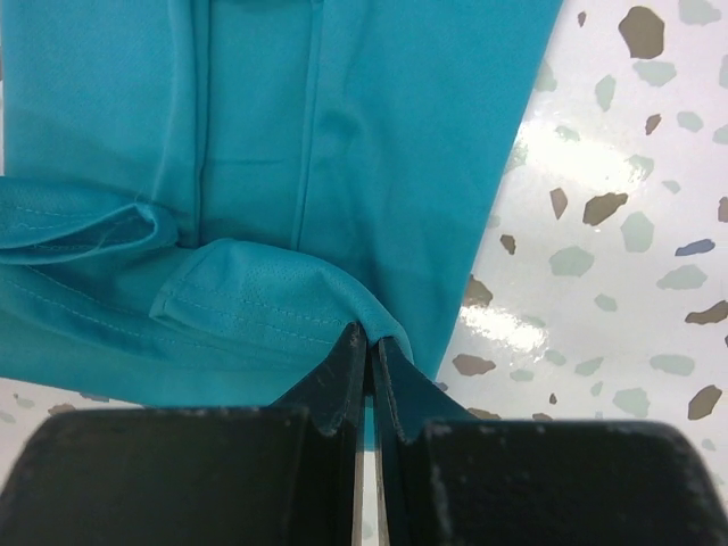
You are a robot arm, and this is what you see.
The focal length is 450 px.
Operator: Camera-to-pixel (x=480, y=258) range in cm?
Robot: Somewhere near 21.1 cm.
Operator: What's the range from the camera to pixel (x=408, y=49) in cm?
Robot: I'd estimate 18.6 cm.
Operator: how far is pixel (x=480, y=258) from pixel (x=408, y=49) in real life
Use cm.
Robot: That's roughly 9.7 cm.
